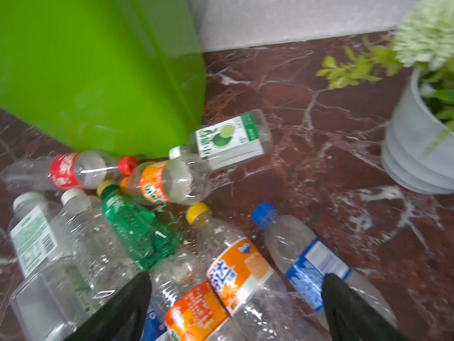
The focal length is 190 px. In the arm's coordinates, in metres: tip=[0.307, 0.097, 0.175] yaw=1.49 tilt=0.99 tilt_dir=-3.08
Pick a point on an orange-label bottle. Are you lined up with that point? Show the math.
Orange-label bottle: pixel (239, 274)
Where the gripper would land, going straight down: (253, 284)
Error right in the picture ~ -0.013 m
Error up in the picture ~ 0.008 m
Picture right, in the arm's axes = (cos(yaw), sin(yaw)) = (cos(1.49), sin(1.49)) = (0.081, 0.997)
Picture up, in the arm's axes = (-sin(yaw), cos(yaw)) = (-0.997, 0.081)
Move = error right * picture right + error up * picture up = -0.013 * (0.081, 0.997) + 0.008 * (-0.997, 0.081) = (-0.009, -0.012) m
Target = tip + move = (0.307, 0.097) + (-0.009, -0.012) = (0.298, 0.085) m
Length of the move = sqrt((-0.009)**2 + (-0.012)**2) = 0.015 m
Lined up (within 0.02 m)? 0.015 < 0.02, so yes
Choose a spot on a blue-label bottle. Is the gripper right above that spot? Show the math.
Blue-label bottle: pixel (309, 266)
Where the gripper would land, going straight down: (253, 284)
Error right in the picture ~ 0.056 m
Error up in the picture ~ 0.015 m
Picture right, in the arm's axes = (cos(yaw), sin(yaw)) = (cos(1.49), sin(1.49)) = (0.081, 0.997)
Picture up, in the arm's axes = (-sin(yaw), cos(yaw)) = (-0.997, 0.081)
Move = error right * picture right + error up * picture up = 0.056 * (0.081, 0.997) + 0.015 * (-0.997, 0.081) = (-0.010, 0.057) m
Target = tip + move = (0.307, 0.097) + (-0.010, 0.057) = (0.297, 0.154) m
Length of the move = sqrt((-0.010)**2 + 0.057**2) = 0.058 m
Lined up (within 0.02 m)? 0.058 >= 0.02, so no
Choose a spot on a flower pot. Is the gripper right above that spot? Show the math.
Flower pot: pixel (428, 159)
Where the gripper would land, going straight down: (253, 284)
Error right in the picture ~ 0.178 m
Error up in the picture ~ 0.097 m
Picture right, in the arm's axes = (cos(yaw), sin(yaw)) = (cos(1.49), sin(1.49)) = (0.081, 0.997)
Picture up, in the arm's axes = (-sin(yaw), cos(yaw)) = (-0.997, 0.081)
Move = error right * picture right + error up * picture up = 0.178 * (0.081, 0.997) + 0.097 * (-0.997, 0.081) = (-0.082, 0.185) m
Target = tip + move = (0.307, 0.097) + (-0.082, 0.185) = (0.225, 0.282) m
Length of the move = sqrt((-0.082)**2 + 0.185**2) = 0.202 m
Lined up (within 0.02 m)? 0.202 >= 0.02, so no
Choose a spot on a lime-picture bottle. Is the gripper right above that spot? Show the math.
Lime-picture bottle: pixel (231, 138)
Where the gripper would land, going straight down: (253, 284)
Error right in the picture ~ -0.026 m
Error up in the picture ~ 0.183 m
Picture right, in the arm's axes = (cos(yaw), sin(yaw)) = (cos(1.49), sin(1.49)) = (0.081, 0.997)
Picture up, in the arm's axes = (-sin(yaw), cos(yaw)) = (-0.997, 0.081)
Move = error right * picture right + error up * picture up = -0.026 * (0.081, 0.997) + 0.183 * (-0.997, 0.081) = (-0.185, -0.011) m
Target = tip + move = (0.307, 0.097) + (-0.185, -0.011) = (0.122, 0.086) m
Length of the move = sqrt((-0.185)**2 + (-0.011)**2) = 0.185 m
Lined up (within 0.02 m)? 0.185 >= 0.02, so no
